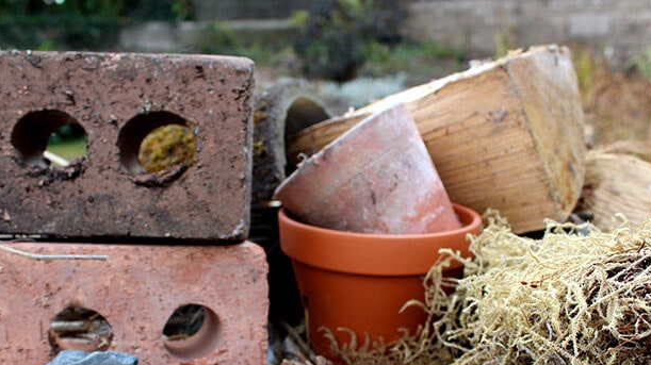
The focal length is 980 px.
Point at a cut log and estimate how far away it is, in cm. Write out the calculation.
Position in the image: (494, 135)
Edges: (290, 137), (584, 144)
Span in pixels = √((584 − 290)² + (144 − 137)²) = 294 px
Actual span ≈ 19.0 cm
Depth = focal length × actual span / span in pixels = 980 × 19.0 / 294 = 63.3 cm
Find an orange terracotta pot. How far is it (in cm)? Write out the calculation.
Position in the image: (364, 278)
Edges: (298, 291), (467, 254)
Span in pixels = √((467 − 298)² + (291 − 254)²) = 173 px
Actual span ≈ 10.3 cm
Depth = focal length × actual span / span in pixels = 980 × 10.3 / 173 = 58.3 cm
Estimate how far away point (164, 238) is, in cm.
54.2
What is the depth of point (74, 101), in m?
0.506
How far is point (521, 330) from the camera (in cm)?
45.6
